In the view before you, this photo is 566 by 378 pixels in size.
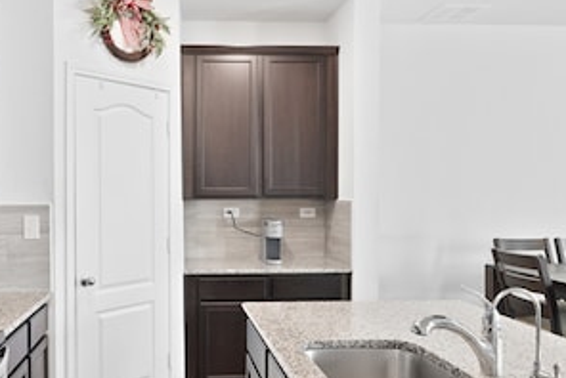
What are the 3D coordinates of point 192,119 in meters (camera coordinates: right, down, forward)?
(-0.67, -0.50, 4.20)

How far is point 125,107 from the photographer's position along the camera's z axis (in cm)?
327

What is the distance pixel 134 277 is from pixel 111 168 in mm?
646

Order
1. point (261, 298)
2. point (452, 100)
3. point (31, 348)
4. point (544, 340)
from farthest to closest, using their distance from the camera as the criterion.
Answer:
point (452, 100) → point (261, 298) → point (31, 348) → point (544, 340)

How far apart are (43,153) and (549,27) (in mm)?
4284

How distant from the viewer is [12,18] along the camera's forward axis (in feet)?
9.43

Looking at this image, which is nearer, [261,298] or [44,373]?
[44,373]

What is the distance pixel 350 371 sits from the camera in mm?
2097

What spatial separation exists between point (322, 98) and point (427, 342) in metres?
2.62

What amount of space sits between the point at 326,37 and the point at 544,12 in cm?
162

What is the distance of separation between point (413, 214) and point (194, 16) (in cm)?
238

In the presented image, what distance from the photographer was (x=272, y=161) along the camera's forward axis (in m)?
4.35

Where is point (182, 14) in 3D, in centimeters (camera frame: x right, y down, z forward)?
(-76, -131, 436)

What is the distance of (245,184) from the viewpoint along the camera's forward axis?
430 cm

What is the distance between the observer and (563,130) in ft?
17.5

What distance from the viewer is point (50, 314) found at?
2872 mm

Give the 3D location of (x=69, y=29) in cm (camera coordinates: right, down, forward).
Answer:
(-113, -84, 298)

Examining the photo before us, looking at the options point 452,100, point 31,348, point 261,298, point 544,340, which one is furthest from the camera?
point 452,100

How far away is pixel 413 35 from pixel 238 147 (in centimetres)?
185

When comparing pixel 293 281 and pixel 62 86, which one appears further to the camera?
pixel 293 281

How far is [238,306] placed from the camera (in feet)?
13.1

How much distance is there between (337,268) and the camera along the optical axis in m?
4.21

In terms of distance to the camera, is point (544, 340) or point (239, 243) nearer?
point (544, 340)
